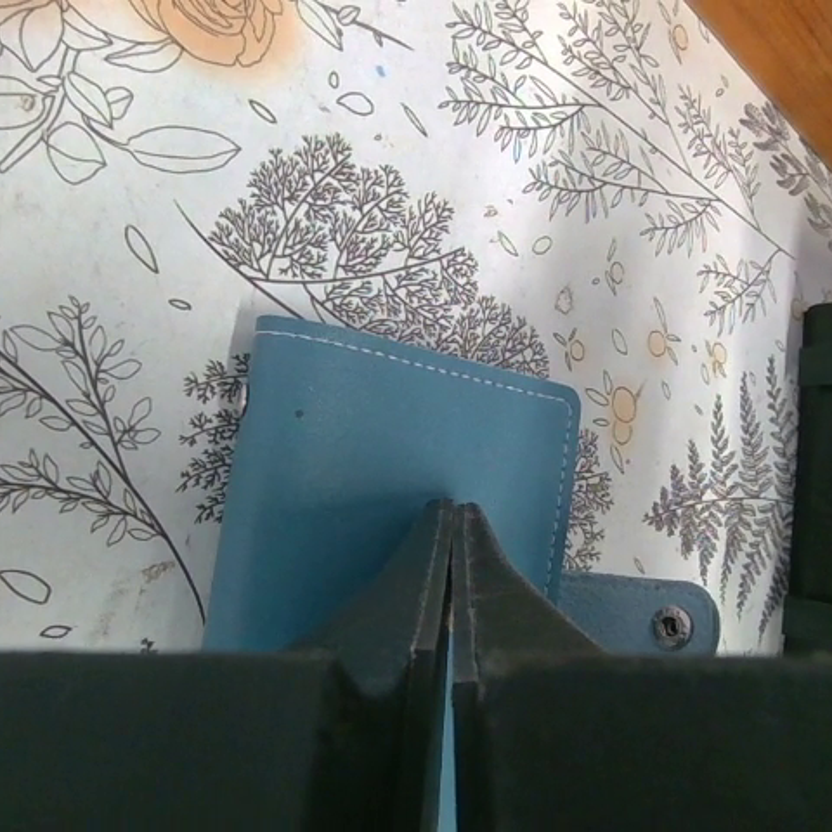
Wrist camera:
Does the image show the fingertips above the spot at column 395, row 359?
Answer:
no
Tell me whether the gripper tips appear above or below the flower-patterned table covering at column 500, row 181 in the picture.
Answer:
below
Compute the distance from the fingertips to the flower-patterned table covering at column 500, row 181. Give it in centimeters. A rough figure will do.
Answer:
9 cm
